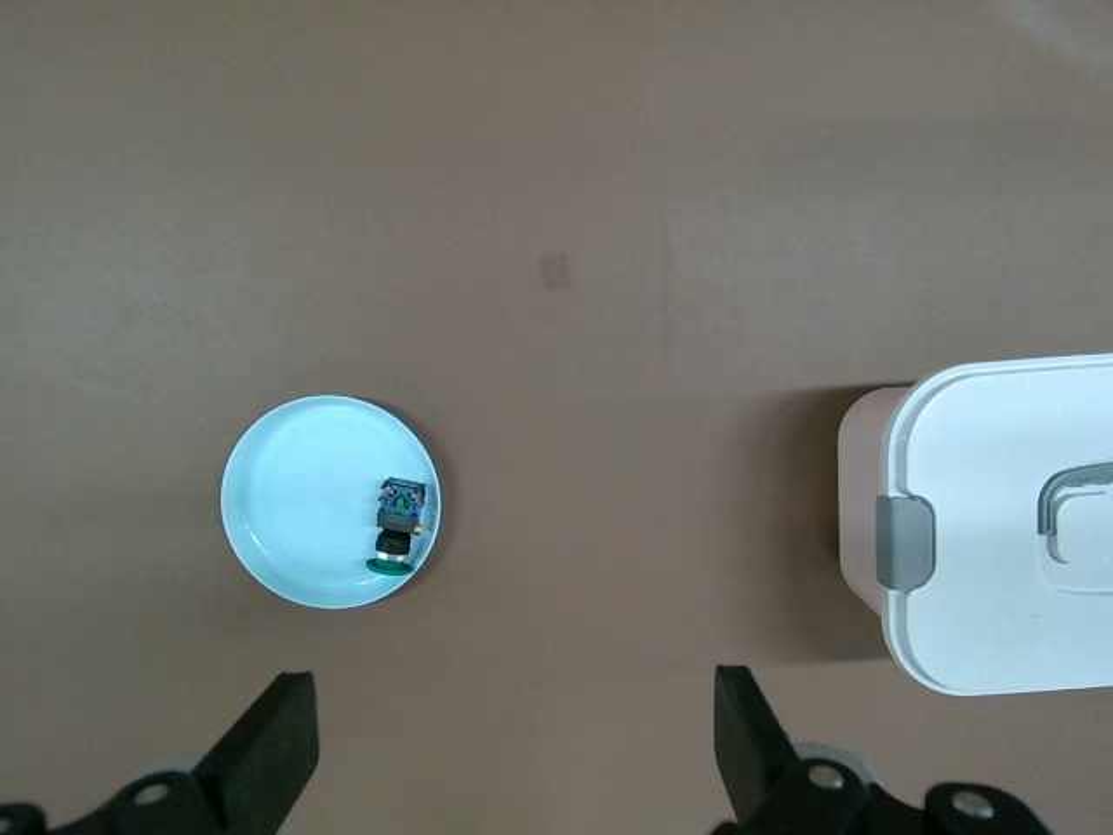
Operator: I'm about to grab the light blue plate. How wide is it?
A) 98 mm
B) 53 mm
C) 184 mm
Robot: C
Operator: How far is the light blue plate from where the picture was taken?
A) 863 mm
B) 584 mm
Robot: B
